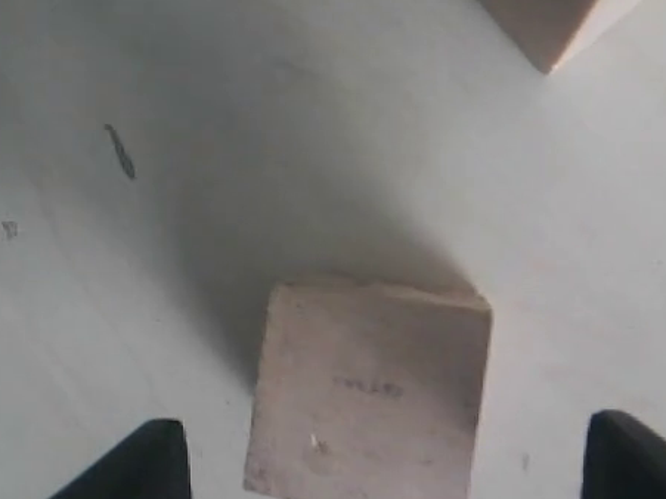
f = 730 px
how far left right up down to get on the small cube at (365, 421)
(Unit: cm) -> left: 0.3; up: 0.4
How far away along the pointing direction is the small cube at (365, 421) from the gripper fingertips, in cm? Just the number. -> 0.8
